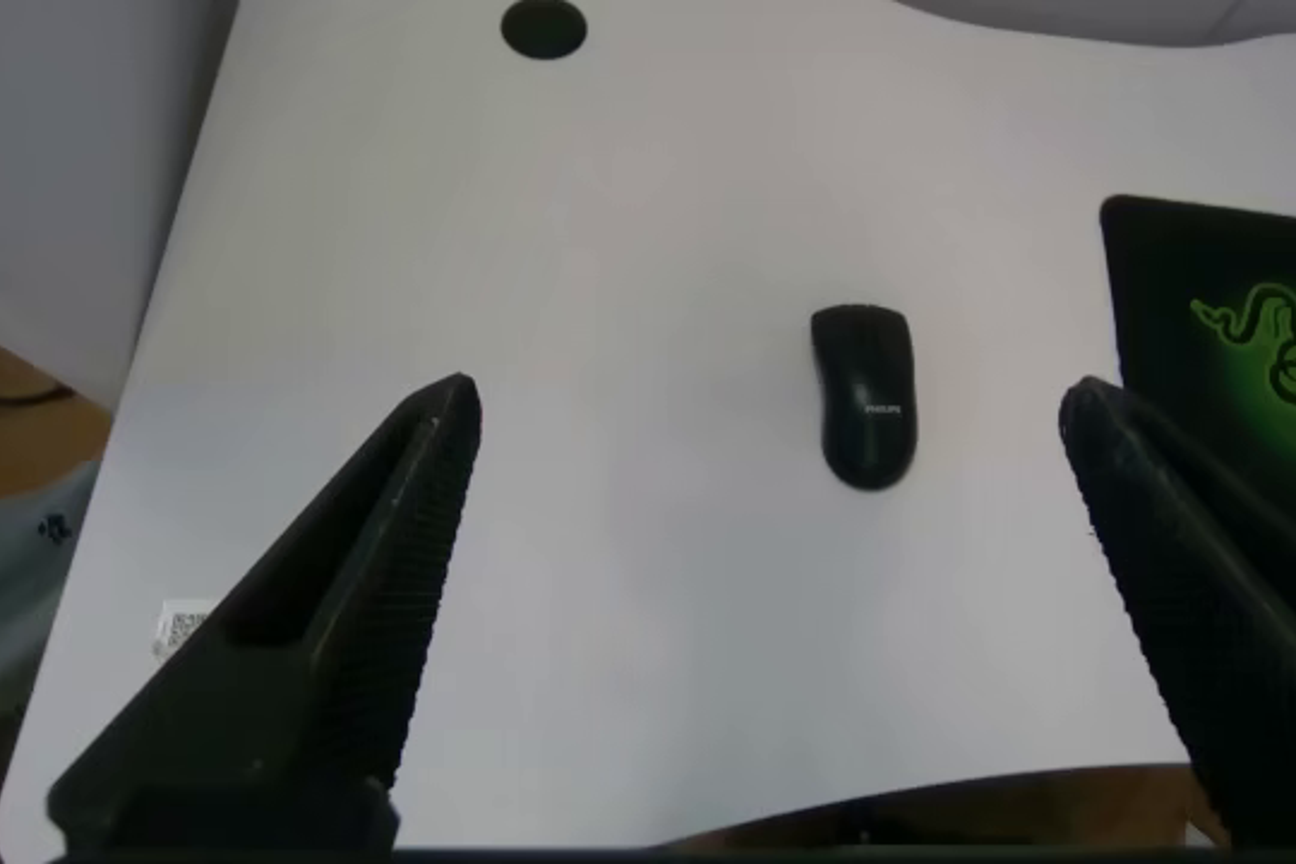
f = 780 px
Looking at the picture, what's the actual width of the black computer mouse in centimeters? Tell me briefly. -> The black computer mouse: about 4.9 centimeters.
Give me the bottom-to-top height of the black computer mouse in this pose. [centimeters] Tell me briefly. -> I'd say 3.6 centimeters.
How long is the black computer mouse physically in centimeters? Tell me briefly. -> Best guess, 10.9 centimeters.
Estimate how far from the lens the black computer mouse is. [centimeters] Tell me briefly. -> The depth is 43.9 centimeters.
